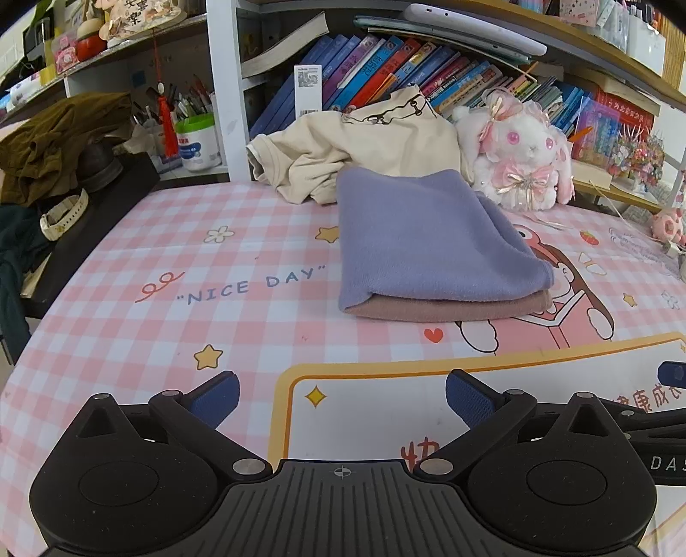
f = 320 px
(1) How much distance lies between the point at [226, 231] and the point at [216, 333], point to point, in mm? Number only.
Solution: 166
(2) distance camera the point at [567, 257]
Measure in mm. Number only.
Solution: 348
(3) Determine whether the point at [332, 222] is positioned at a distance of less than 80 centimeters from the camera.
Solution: yes
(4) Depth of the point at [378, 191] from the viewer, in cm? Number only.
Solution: 34.4
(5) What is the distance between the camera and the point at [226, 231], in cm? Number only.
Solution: 37.9
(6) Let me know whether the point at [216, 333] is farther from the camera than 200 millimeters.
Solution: yes
